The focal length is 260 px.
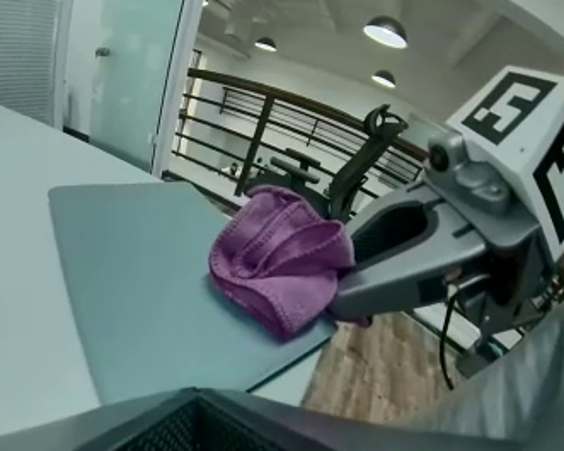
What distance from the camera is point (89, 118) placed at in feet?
7.158

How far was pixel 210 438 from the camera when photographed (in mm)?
79

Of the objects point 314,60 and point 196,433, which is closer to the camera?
point 196,433

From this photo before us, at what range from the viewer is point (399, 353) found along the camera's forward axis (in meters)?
1.473

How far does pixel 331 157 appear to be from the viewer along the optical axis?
227.9 cm

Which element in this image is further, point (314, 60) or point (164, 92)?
point (314, 60)

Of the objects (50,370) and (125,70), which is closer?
(50,370)

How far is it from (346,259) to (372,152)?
50.24 inches

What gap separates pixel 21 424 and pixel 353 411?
1269 millimetres

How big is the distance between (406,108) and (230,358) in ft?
14.317

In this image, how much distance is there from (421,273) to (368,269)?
31 mm

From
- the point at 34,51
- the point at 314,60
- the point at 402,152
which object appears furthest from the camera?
the point at 314,60

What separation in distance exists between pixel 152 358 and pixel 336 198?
1476 mm

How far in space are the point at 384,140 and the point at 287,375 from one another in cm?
133.1

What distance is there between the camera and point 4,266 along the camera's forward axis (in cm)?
9.8

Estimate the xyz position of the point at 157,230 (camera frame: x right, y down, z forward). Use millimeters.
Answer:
(-98, 2, 189)

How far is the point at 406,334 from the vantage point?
5.485 feet

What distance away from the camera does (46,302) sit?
97 millimetres

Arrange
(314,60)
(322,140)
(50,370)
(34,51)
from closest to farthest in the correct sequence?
(50,370), (34,51), (322,140), (314,60)

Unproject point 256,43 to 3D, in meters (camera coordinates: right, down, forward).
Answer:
(-0.242, -3.034, 3.956)

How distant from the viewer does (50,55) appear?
34.76 inches

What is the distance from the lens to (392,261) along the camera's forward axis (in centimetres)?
16.0

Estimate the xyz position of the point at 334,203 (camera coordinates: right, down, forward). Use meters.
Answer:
(0.302, -0.127, 1.537)
